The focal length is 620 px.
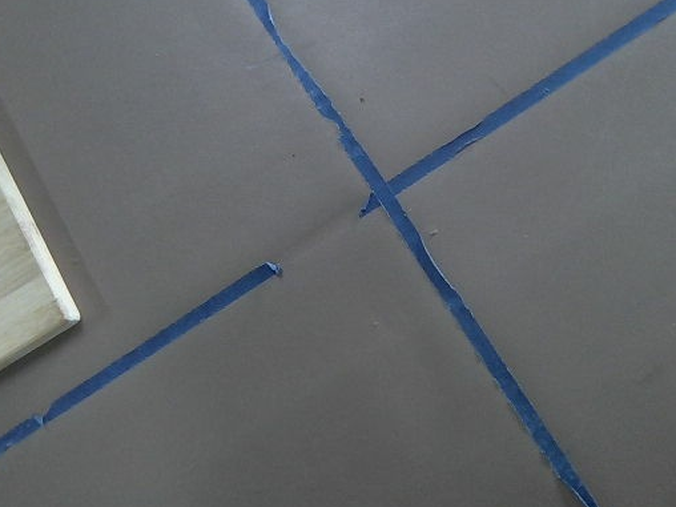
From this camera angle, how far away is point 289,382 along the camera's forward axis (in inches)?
15.02

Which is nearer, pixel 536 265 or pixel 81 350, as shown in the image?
pixel 536 265

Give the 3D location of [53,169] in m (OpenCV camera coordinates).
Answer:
(-0.194, -0.057, 0.410)

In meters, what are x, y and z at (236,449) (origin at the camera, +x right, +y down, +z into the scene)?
(-0.064, 0.122, 0.383)

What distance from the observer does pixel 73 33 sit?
415mm

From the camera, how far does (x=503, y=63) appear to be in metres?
0.38

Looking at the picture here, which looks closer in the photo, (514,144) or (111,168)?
(514,144)

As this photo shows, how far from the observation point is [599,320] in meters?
0.36

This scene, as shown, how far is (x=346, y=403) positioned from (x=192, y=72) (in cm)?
23.6

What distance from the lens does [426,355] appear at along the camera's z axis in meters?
0.37

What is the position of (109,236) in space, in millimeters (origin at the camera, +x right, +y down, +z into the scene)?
(-152, -11, 402)

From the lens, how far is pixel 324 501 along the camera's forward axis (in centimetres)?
37.5

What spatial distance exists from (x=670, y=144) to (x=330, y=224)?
0.20 meters

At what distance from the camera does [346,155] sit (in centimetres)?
38.6

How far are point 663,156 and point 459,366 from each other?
0.17 meters

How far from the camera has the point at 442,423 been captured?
1.210 feet

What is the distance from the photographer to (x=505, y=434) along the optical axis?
14.34 inches

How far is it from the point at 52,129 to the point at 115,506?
254 mm

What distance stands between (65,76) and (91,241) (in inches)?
4.59

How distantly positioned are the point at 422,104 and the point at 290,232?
0.11 metres
